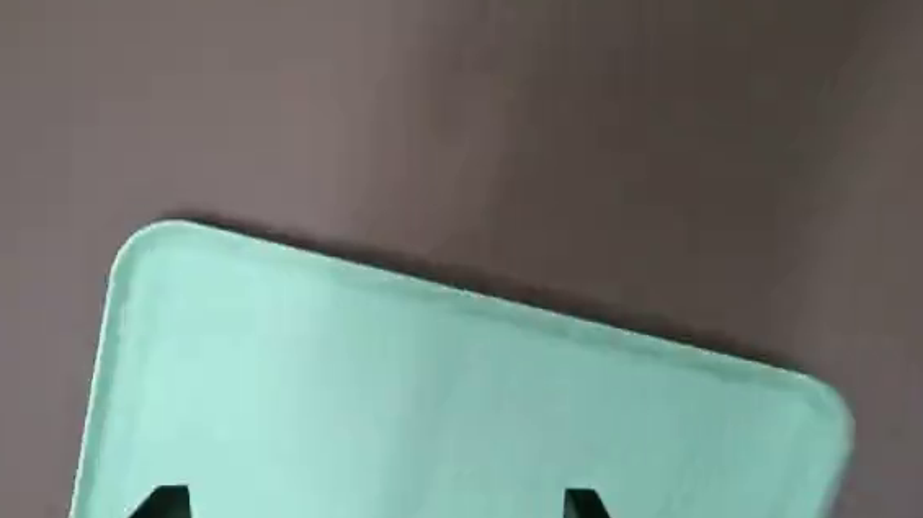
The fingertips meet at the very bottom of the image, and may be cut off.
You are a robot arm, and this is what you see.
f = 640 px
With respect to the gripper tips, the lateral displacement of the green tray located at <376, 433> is 1.4 centimeters left.
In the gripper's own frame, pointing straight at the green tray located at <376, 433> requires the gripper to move down.
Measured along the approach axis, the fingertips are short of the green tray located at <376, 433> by 16.3 centimeters.
